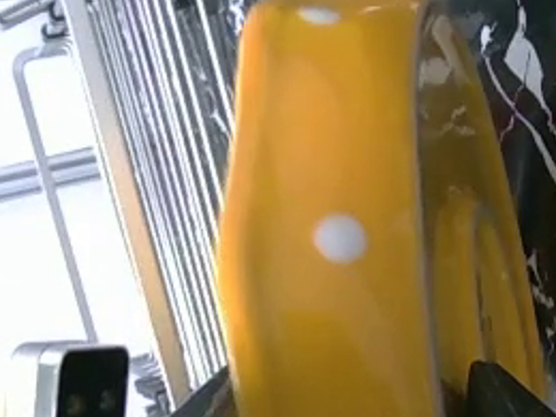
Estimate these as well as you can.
point (37, 78) depth (from camera) ... 90.4 cm
depth of point (302, 240) ... 12.2 cm
farthest of point (274, 18) and point (84, 13) ... point (84, 13)
point (383, 413) z distance from camera ... 11.8 cm
point (360, 114) distance from viewpoint ... 12.4 cm
true distance point (37, 78) to point (302, 240) ... 83.1 cm
